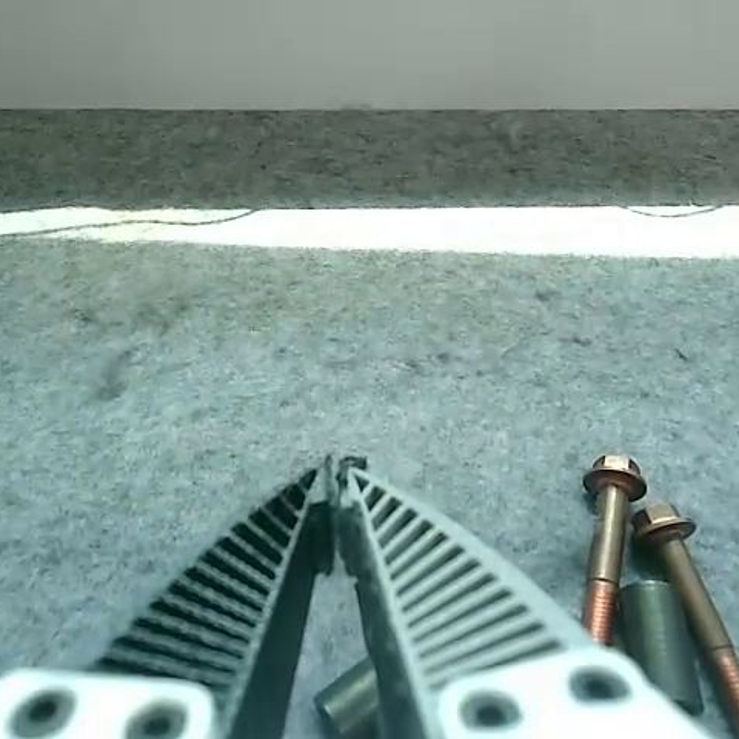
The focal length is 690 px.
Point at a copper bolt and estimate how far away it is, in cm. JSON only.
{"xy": [615, 481], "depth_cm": 23.3}
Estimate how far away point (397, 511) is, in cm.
11.4
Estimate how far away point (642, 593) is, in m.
0.205
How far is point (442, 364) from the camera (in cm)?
28.5
